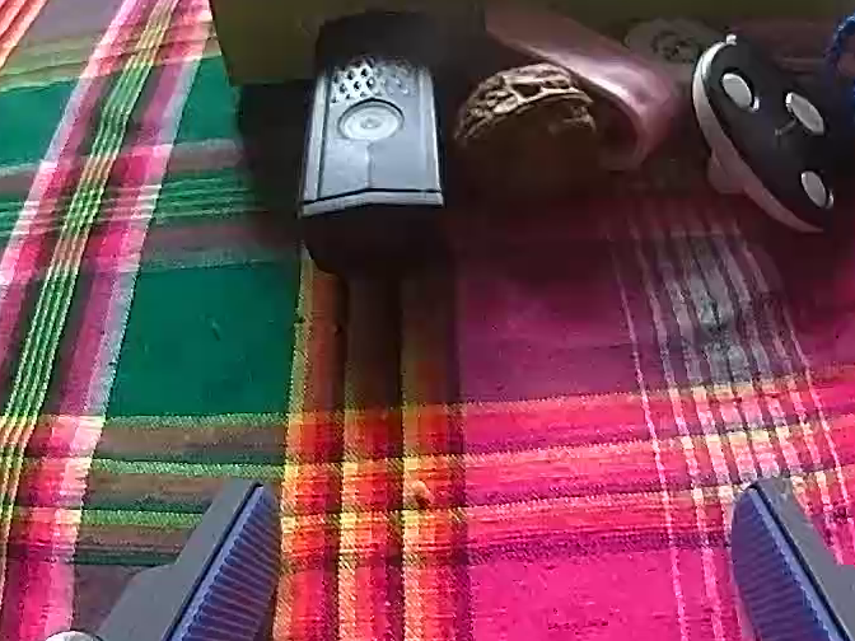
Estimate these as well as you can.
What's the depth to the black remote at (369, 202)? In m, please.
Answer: The distance between the lens and the black remote at (369, 202) is 0.136 m.
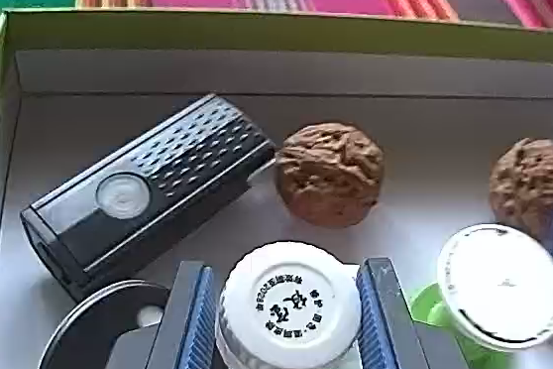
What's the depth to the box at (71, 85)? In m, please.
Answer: The distance between the lens and the box at (71, 85) is 0.187 m.
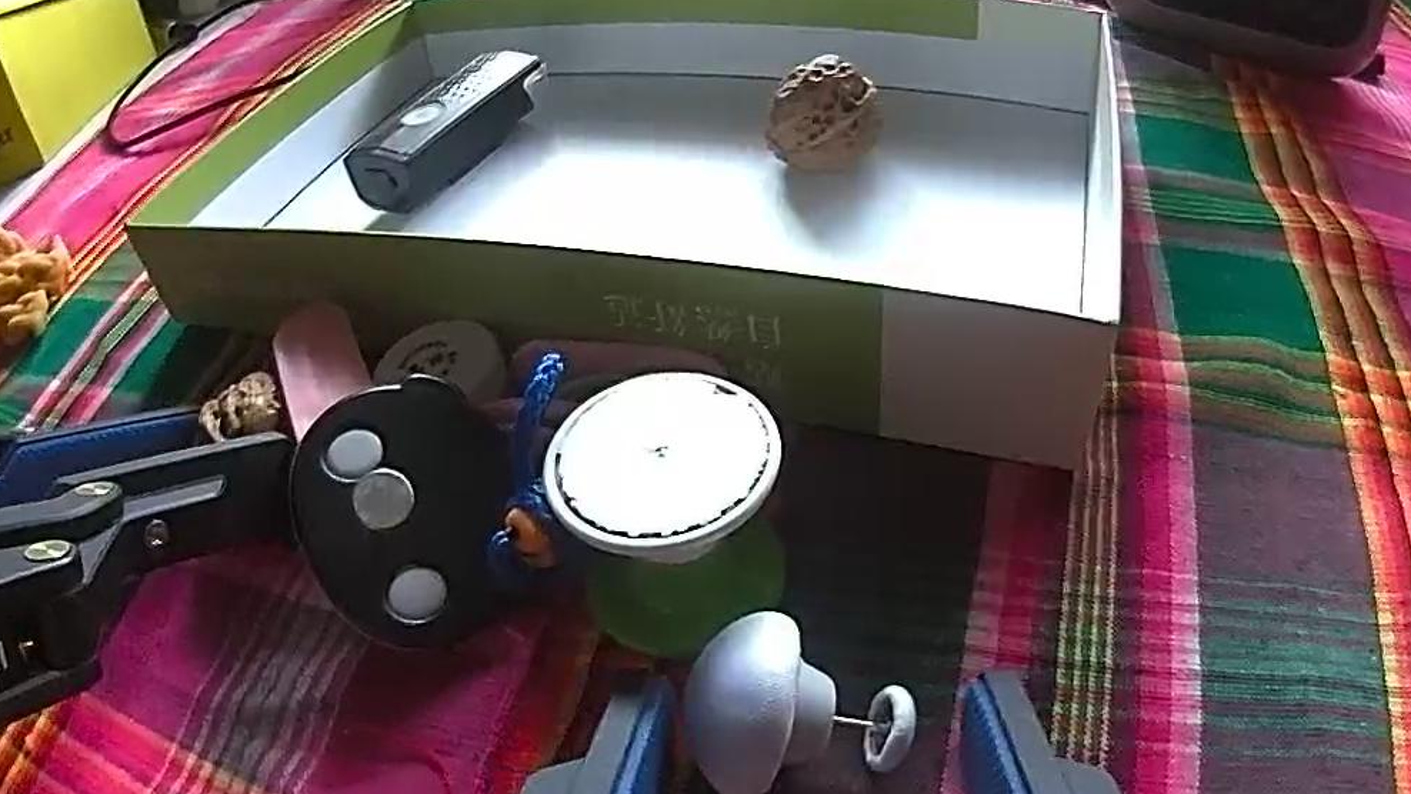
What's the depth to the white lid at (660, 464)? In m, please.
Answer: The distance between the lens and the white lid at (660, 464) is 0.121 m.
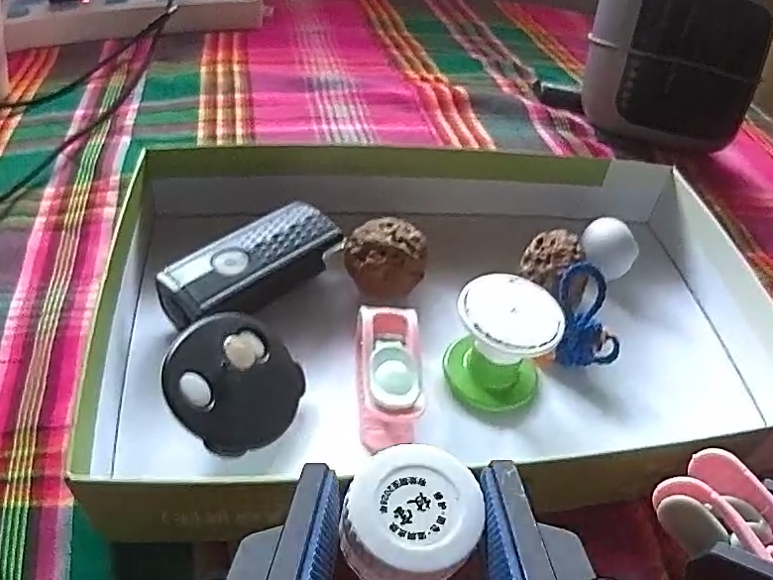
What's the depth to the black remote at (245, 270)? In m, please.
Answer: The distance between the lens and the black remote at (245, 270) is 0.196 m.
